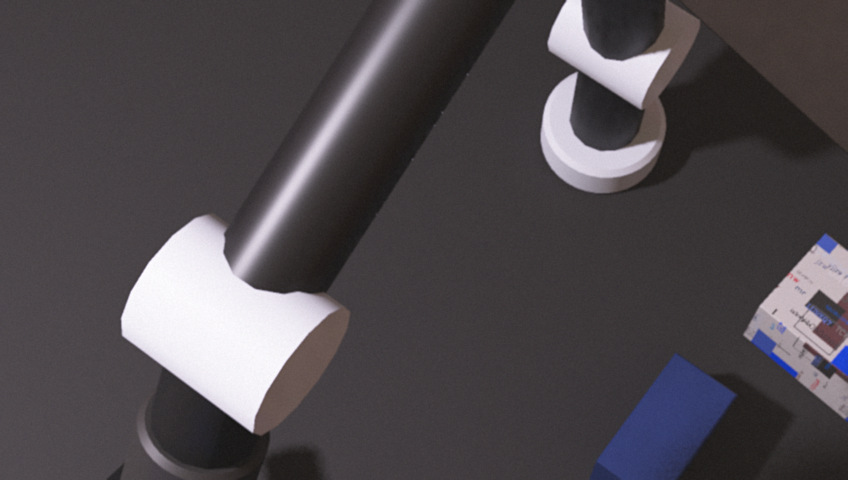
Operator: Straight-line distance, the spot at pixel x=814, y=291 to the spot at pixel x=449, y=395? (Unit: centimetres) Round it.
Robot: 25
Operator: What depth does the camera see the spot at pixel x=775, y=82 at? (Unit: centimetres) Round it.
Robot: 220
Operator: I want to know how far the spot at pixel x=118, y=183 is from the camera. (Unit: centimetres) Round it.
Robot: 113
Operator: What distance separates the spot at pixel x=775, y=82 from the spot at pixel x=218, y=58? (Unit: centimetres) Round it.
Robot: 122
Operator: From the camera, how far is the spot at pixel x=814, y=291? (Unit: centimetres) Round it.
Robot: 103
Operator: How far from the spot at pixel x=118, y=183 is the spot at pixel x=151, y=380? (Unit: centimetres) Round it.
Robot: 15
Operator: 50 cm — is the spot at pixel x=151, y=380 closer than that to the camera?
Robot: No
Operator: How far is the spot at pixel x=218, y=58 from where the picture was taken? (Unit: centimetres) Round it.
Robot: 117
